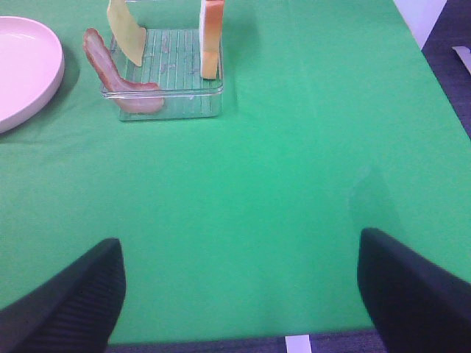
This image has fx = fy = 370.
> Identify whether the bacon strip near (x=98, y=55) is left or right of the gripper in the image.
Left
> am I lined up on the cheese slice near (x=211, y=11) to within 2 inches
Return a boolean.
False
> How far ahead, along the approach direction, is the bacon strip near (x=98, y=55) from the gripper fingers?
30.7 centimeters
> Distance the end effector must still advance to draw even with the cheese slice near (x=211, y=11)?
31.7 centimeters
